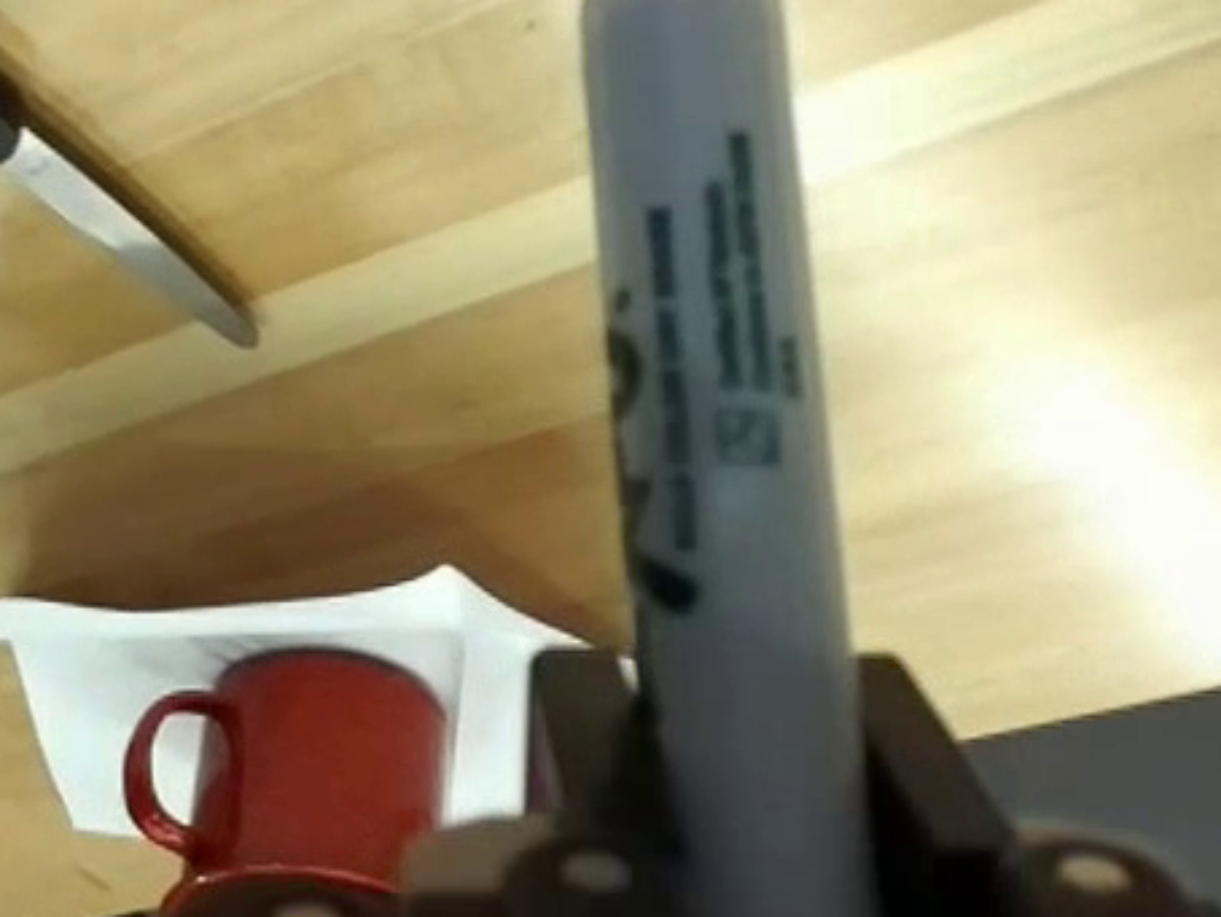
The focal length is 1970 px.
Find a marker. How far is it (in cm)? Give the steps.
Position in the image: (689, 63)
Edges: (621, 497), (830, 475)
Apparent span = √((830 − 621)² + (497 − 475)²) = 210 px
Actual span ≈ 1.6 cm
Distance from the camera = focal length × actual span / apparent span = 1970 × 1.6 / 210 = 15.0 cm
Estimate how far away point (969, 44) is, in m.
0.411
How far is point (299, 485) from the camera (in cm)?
55.6
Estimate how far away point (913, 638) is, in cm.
60.3
